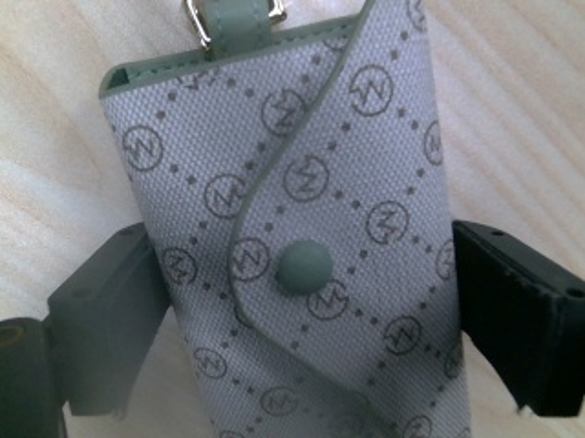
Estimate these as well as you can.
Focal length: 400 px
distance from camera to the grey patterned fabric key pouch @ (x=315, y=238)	2.5 inches
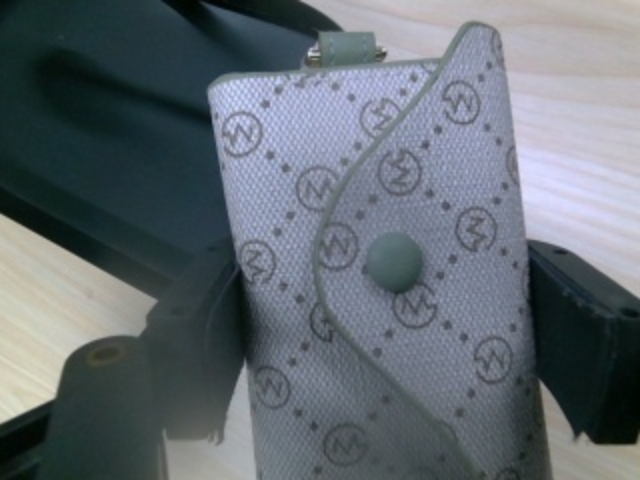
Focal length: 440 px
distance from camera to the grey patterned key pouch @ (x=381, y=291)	3.1 inches
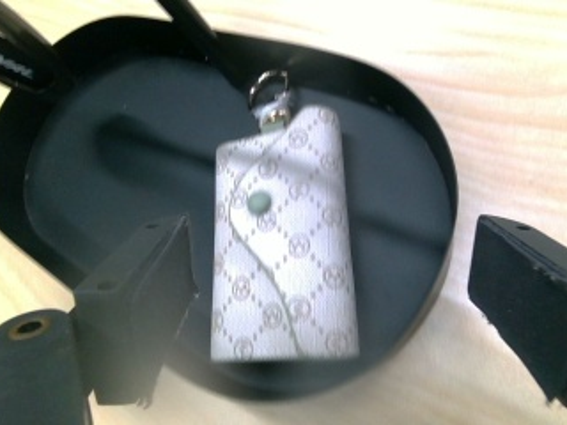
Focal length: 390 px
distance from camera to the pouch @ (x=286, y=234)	6.0 inches
